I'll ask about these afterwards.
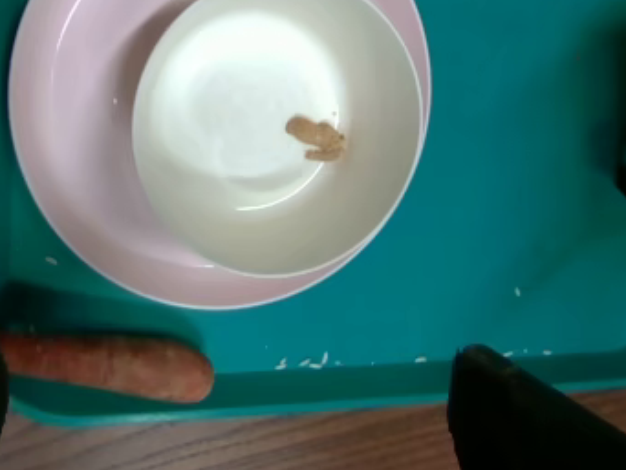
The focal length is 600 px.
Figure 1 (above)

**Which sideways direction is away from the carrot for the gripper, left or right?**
Right.

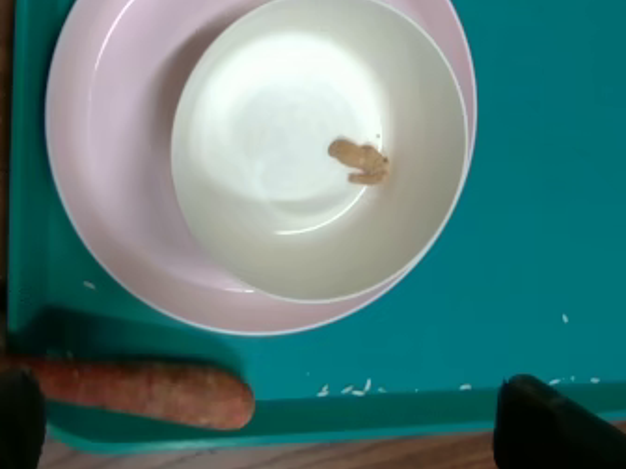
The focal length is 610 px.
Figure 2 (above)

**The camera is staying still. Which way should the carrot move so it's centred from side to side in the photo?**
Right.

